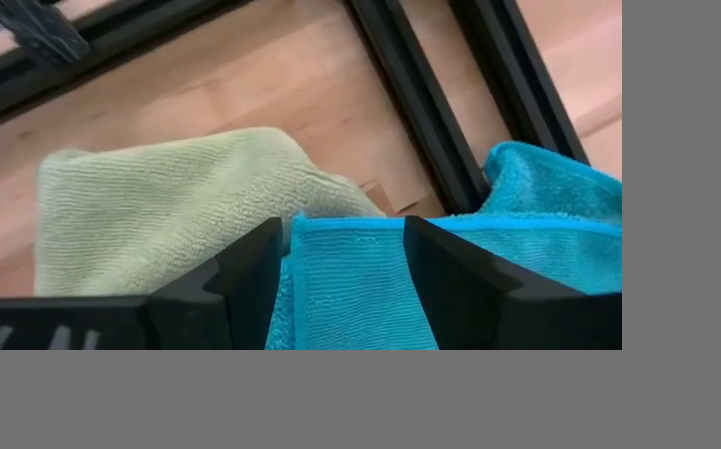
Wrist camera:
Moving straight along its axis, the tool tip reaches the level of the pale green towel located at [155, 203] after 1.5 inches.
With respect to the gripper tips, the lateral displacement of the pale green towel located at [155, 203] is 3.4 inches to the left.
